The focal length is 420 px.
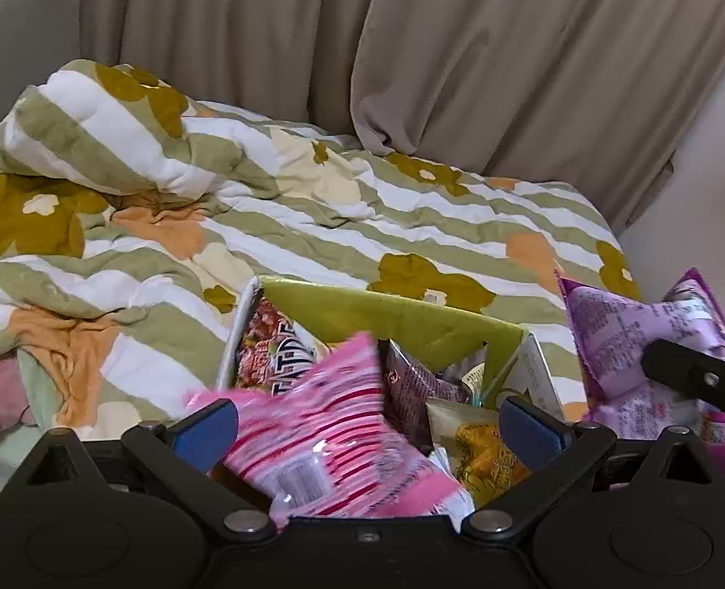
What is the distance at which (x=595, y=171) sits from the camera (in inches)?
53.12

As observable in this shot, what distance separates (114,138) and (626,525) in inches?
29.70

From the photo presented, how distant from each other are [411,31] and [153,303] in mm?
963

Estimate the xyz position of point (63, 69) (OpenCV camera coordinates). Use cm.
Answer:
(-49.3, -37.6, 47.5)

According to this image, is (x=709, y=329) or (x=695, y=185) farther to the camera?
(x=695, y=185)

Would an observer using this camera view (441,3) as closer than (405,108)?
Yes

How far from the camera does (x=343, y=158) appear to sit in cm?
95.8

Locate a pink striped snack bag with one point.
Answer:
(340, 440)

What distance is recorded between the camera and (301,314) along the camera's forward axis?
1.052 ft

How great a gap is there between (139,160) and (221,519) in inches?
28.35

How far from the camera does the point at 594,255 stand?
44.68 inches

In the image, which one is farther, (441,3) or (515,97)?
(515,97)

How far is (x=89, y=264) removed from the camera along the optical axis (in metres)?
0.562

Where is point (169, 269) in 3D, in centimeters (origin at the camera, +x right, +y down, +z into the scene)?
(-30.2, -4.0, 60.1)

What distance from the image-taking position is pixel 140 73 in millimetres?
959

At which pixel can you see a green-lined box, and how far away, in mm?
(407, 312), 339 mm

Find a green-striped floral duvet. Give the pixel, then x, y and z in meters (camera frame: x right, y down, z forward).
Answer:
(273, 212), at (-0.186, -0.172, 0.847)

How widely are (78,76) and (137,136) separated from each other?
16.1 centimetres

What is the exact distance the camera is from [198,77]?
1133 millimetres

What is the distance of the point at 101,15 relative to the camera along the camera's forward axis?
856 millimetres
